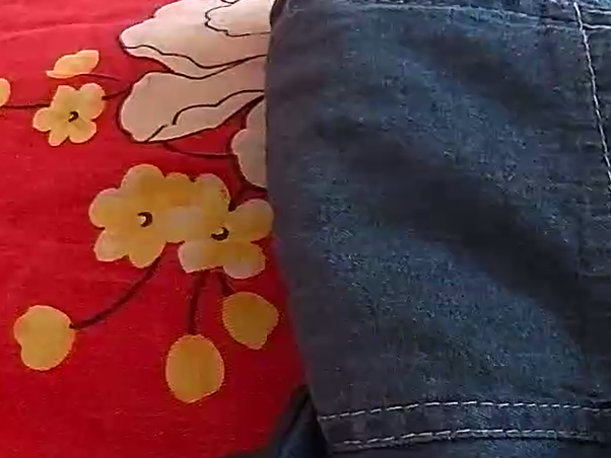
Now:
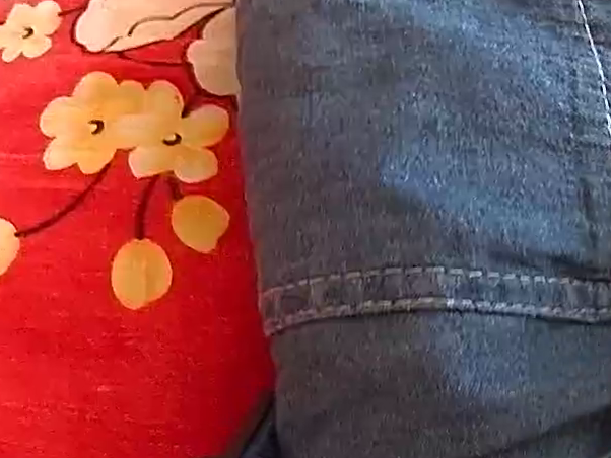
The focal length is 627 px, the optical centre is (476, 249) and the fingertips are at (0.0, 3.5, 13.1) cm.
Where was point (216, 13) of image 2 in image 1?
[258, 101]
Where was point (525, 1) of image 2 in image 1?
[535, 101]
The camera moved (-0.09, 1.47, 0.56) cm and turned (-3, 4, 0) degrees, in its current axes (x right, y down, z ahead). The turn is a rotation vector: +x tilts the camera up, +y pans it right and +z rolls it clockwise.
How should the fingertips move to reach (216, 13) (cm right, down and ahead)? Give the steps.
In image 1: (258, 101)
Lens distortion: too large to triangulate
Depth by eye ≈ 15.4 cm
Right of the camera ≈ -7.2 cm
Down from the camera ≈ -6.5 cm
From the fingertips = (right, down, depth) − fingertips = (-7.2, -6.5, 15.4) − (0.0, 3.5, 13.1) = (-7.2, -10.0, 2.3) cm
Is that point where the fingertips would close? no
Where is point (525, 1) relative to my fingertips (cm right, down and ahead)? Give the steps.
In image 1: (535, 101)
Lens distortion: too large to triangulate
Depth by eye ≈ 12.0 cm
Right of the camera ≈ 1.0 cm
Down from the camera ≈ -5.0 cm
From the fingertips = (right, down, depth) − fingertips = (1.0, -5.0, 12.0) − (0.0, 3.5, 13.1) = (1.0, -8.5, -1.1) cm
Is that point where the fingertips would close? no
